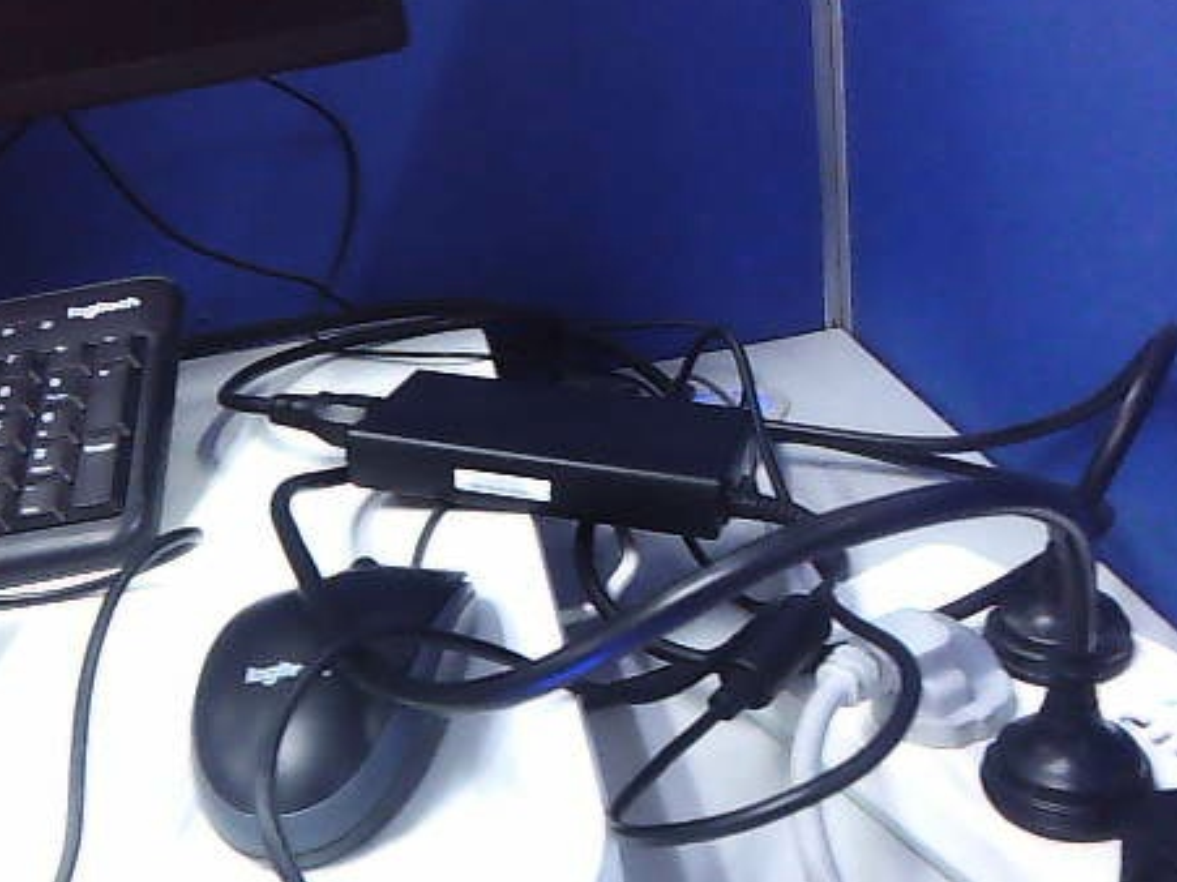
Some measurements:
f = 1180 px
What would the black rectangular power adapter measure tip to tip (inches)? 5.5in
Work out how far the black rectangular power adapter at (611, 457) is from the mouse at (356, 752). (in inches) 6.5in
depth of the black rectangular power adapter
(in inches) 15.6in
